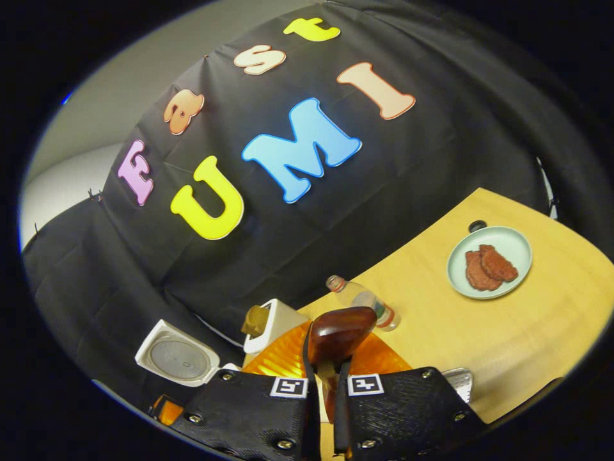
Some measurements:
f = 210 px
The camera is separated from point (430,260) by 0.457 m.
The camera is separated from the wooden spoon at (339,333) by 0.076 m.
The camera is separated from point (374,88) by 0.515 m.
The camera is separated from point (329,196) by 0.661 m.
